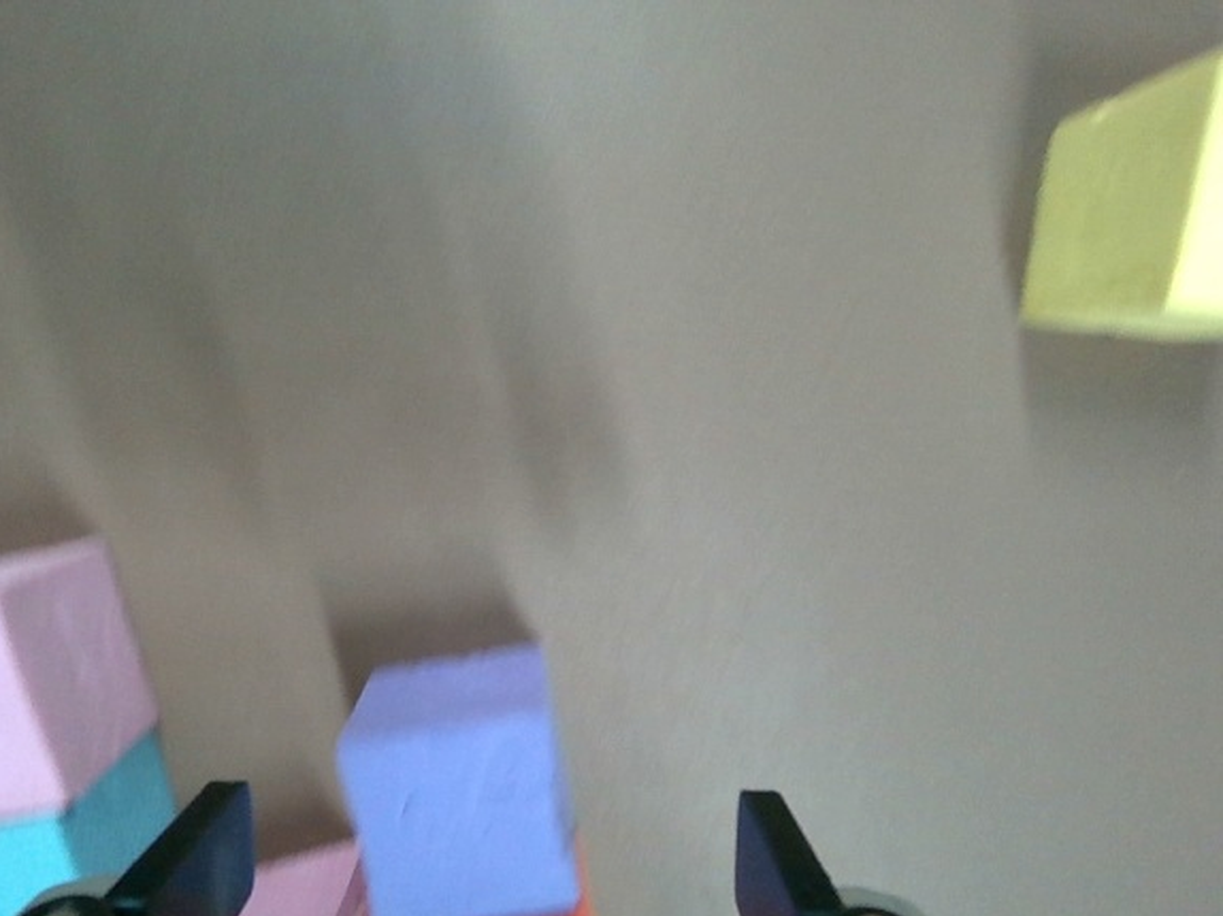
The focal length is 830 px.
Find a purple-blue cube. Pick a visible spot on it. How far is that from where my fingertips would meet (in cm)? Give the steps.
Where the fingertips would meet: at (496, 832), depth ≈ 16.4 cm
Purple-blue cube: at (448, 750), depth ≈ 21.7 cm
Forward = object depth − fingertip depth = 21.7 − 16.4 = 5.3 cm
Right of the fingertips ≈ -1.6 cm
Down from the fingertips ≈ -0.2 cm
Total distance = √(forward² + right² + down²) = √(5.3² + (-1.6)² + (-0.2)²) = 5.5 cm
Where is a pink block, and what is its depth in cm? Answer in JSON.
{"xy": [9, 693], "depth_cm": 21.3}
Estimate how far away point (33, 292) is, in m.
0.253
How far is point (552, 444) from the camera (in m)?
0.265
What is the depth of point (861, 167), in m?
0.253
